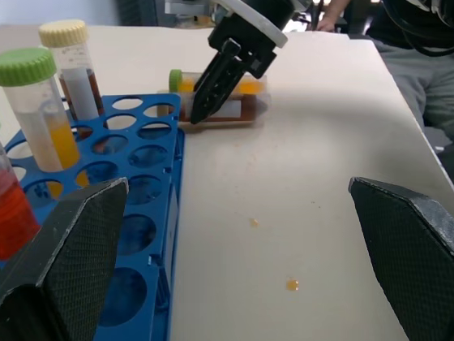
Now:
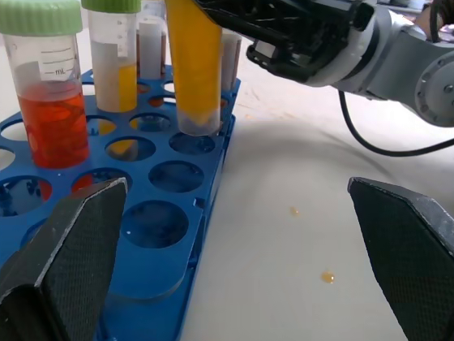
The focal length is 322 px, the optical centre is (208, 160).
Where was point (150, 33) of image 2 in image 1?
[75, 77]
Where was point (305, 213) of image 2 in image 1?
[263, 222]
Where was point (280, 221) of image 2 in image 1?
[241, 237]
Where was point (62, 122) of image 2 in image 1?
[2, 216]
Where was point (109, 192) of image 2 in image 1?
on the gripper
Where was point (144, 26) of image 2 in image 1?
[67, 71]
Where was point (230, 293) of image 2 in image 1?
[204, 327]
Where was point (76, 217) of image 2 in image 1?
on the gripper
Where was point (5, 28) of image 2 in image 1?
out of view
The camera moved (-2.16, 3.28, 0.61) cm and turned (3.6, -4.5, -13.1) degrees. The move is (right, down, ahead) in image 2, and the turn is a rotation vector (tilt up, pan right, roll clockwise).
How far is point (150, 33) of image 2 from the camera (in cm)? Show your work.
Same point in image 1: (75, 77)
Lens distortion: small
With the camera's turn undone = (75, 77) rotated by (-3.6, 4.5, 13.1) degrees = (124, 76)
Disparity in y = 76 - 33 = 43 px
Pixels from centre = 76 - 160 = -84 px
Depth = (focal length * move down - pixels from centre * move ahead) / disparity = (322 * 3.28 - (-84) * 0.61) / 43 = (1056.16 - (-51.24)) / 43 = 1107.4 / 43 = 25.8 cm
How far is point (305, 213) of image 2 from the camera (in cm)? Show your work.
Same point in image 1: (263, 222)
Lens distortion: small
With the camera's turn undone = (263, 222) rotated by (-3.6, 4.5, 13.1) degrees = (272, 258)
Disparity in y = 258 - 213 = 45 px
Pixels from centre = 258 - 160 = 98 px
Depth = (focal length * move down - pixels from centre * move ahead) / disparity = (322 * 3.28 - 98 * 0.61) / 45 = (1056.16 - 59.78) / 45 = 996.38 / 45 = 22.1 cm
